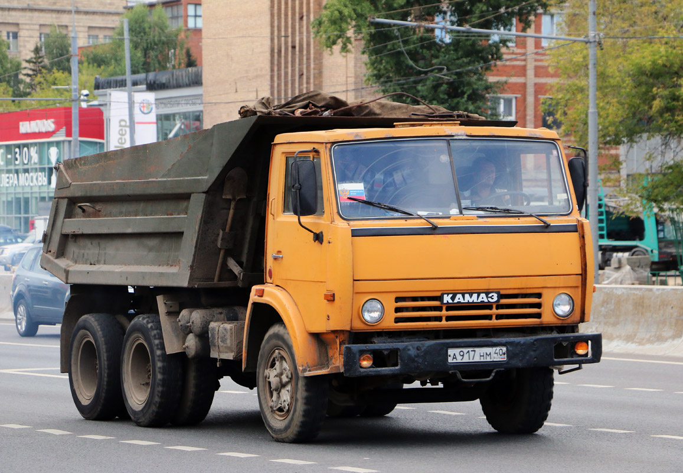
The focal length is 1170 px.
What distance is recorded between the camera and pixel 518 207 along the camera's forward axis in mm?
8469

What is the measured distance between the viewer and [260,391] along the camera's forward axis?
8875mm

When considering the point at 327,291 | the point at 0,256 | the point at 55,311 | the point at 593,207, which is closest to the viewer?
the point at 327,291

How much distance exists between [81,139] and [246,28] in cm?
1644

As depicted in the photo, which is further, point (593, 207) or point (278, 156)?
point (593, 207)

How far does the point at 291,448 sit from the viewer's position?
334 inches

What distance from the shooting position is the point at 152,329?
10109 millimetres

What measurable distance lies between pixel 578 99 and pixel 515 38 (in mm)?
9165

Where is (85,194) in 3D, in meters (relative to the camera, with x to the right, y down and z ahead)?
(-2.47, -0.40, 11.27)

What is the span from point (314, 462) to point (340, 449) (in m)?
0.71

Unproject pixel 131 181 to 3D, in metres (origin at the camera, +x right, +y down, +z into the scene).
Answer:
(-1.90, -0.50, 10.52)

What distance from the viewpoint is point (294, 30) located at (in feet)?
174

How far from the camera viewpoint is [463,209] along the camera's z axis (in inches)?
327

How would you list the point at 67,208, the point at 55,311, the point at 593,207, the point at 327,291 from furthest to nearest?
the point at 593,207, the point at 55,311, the point at 67,208, the point at 327,291

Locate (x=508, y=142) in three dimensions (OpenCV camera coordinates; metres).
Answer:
(1.24, -0.70, 8.69)

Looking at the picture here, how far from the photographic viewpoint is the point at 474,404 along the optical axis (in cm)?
1186

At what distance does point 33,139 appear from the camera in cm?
7062

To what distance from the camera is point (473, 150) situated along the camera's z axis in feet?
28.1

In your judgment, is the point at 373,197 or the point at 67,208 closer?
the point at 373,197

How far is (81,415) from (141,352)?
3.87 ft

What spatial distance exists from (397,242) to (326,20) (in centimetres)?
2917

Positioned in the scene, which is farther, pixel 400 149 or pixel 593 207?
pixel 593 207

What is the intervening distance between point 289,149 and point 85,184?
332cm
